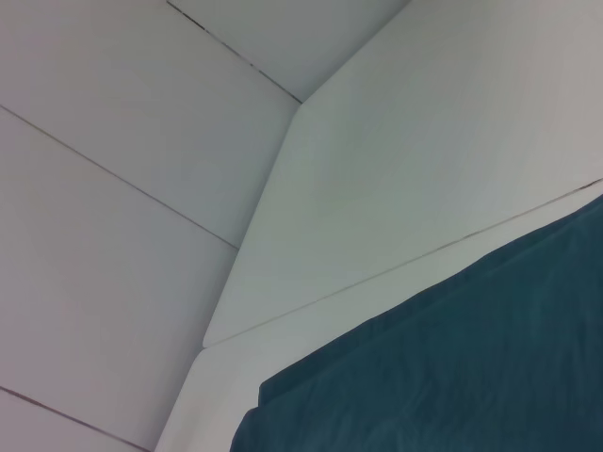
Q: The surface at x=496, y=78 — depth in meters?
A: 0.598 m
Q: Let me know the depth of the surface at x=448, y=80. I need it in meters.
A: 0.692 m
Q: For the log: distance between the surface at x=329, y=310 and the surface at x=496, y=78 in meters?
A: 0.303 m
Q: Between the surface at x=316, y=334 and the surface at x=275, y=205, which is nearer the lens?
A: The surface at x=316, y=334
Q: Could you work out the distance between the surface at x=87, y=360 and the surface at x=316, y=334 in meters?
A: 0.437 m
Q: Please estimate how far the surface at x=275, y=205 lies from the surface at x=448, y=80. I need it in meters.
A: 0.414 m
